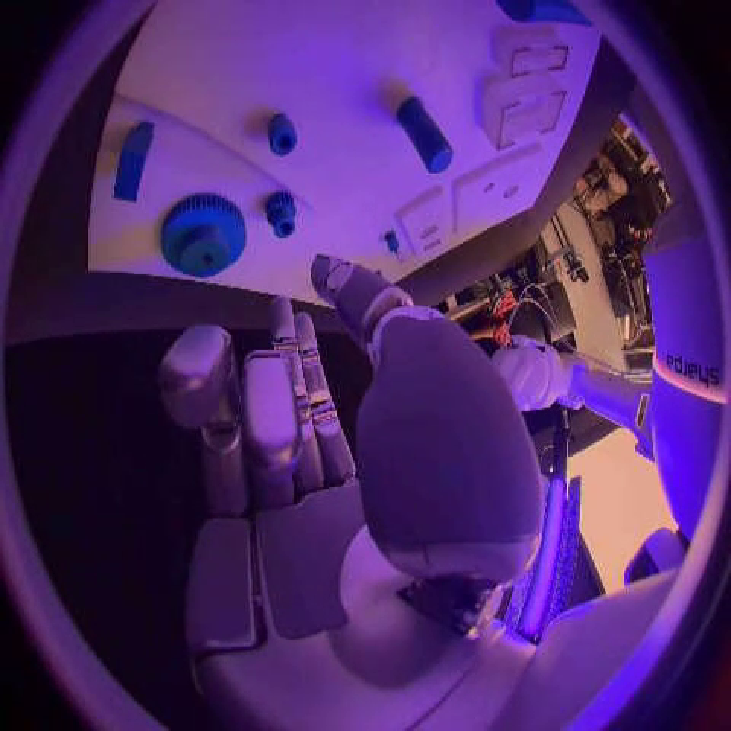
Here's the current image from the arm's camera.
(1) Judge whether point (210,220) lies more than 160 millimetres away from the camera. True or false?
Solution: false
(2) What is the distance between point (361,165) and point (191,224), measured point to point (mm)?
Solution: 115 millimetres
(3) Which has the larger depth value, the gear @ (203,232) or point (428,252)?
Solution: point (428,252)
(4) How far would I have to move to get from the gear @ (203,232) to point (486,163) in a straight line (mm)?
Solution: 245 millimetres
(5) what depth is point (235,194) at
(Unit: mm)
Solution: 99 millimetres
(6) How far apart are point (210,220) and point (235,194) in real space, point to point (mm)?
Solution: 20 millimetres
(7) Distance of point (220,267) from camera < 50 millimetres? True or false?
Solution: false
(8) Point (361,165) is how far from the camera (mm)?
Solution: 115 millimetres
